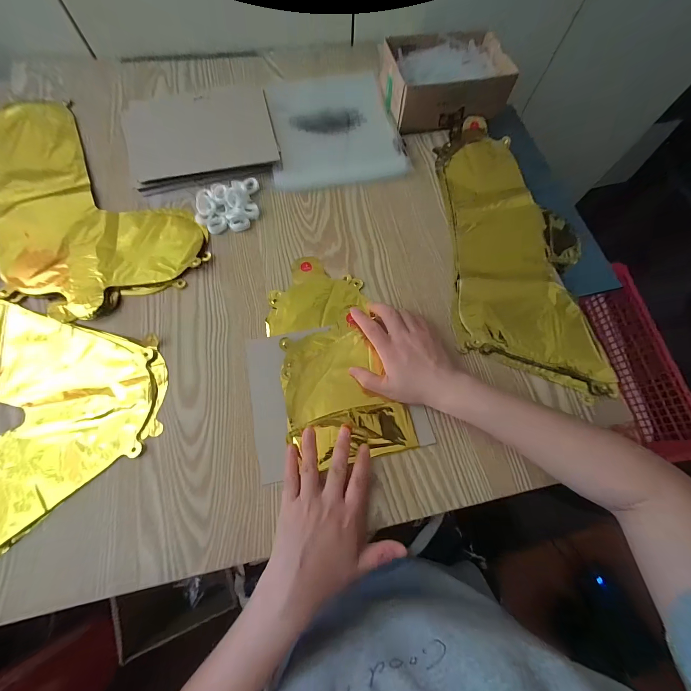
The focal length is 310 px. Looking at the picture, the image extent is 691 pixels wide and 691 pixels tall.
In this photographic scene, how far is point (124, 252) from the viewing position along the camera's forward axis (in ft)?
1.340

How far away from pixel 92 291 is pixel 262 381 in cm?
24.4

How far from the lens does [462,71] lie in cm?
50.0

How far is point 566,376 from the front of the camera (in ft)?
1.233

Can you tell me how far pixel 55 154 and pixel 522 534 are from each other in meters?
1.056

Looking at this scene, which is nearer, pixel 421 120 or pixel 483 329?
pixel 483 329

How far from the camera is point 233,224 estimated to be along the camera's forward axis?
0.433 metres

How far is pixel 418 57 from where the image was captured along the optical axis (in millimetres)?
501

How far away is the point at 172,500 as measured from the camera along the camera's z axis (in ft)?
1.035

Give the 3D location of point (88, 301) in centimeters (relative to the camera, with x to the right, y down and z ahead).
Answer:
(-31.7, -5.4, 37.6)

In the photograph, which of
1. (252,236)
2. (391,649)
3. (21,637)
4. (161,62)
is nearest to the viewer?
(391,649)

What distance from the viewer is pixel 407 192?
466 mm

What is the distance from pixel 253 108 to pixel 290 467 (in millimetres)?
608

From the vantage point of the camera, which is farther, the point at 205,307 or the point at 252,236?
the point at 252,236

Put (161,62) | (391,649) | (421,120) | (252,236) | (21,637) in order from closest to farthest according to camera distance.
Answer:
(391,649)
(252,236)
(421,120)
(161,62)
(21,637)

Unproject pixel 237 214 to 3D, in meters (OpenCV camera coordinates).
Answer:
(-0.154, -0.187, 0.435)

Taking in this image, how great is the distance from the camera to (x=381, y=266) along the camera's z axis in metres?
0.423

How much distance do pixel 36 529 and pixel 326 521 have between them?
28.9 centimetres

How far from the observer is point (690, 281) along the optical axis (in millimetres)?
893

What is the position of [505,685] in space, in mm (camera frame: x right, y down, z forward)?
(98, 208, 187)

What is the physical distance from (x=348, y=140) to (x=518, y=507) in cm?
77.0

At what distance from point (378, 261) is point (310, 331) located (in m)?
0.142

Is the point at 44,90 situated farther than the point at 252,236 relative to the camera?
Yes
